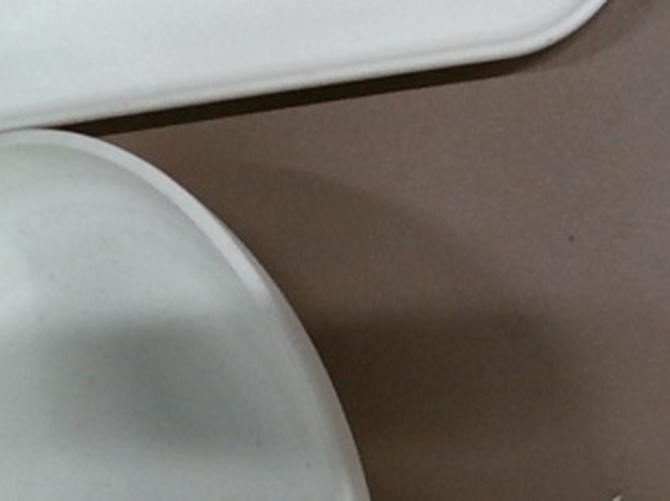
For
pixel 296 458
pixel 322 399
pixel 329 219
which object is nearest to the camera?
pixel 322 399

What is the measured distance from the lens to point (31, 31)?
23.9cm

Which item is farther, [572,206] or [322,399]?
[572,206]

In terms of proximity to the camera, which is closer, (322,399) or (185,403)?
(322,399)

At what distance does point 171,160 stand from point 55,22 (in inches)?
1.94

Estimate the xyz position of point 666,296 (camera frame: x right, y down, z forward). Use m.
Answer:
(0.076, 0.010, 0.186)

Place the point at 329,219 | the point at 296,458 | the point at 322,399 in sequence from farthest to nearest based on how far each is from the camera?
the point at 329,219 → the point at 296,458 → the point at 322,399

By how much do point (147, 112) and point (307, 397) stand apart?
0.320 feet

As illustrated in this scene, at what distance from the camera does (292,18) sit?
0.213 meters

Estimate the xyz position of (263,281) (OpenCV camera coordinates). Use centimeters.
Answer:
(-1.4, 0.6, 17.6)

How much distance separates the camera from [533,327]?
0.197 metres

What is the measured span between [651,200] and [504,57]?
0.047 m

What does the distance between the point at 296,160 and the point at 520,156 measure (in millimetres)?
56

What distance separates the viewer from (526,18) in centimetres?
19.3

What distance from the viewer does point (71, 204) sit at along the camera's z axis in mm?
210

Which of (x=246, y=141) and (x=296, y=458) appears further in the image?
(x=246, y=141)

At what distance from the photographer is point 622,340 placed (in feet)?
0.622

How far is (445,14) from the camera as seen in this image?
0.199 metres

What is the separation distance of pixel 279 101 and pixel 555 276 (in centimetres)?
8.2

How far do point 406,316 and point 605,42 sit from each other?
3.14 inches

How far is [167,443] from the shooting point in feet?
0.690

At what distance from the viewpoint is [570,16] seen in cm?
18.6

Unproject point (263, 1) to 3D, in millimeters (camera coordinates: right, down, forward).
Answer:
(-17, -62, 216)
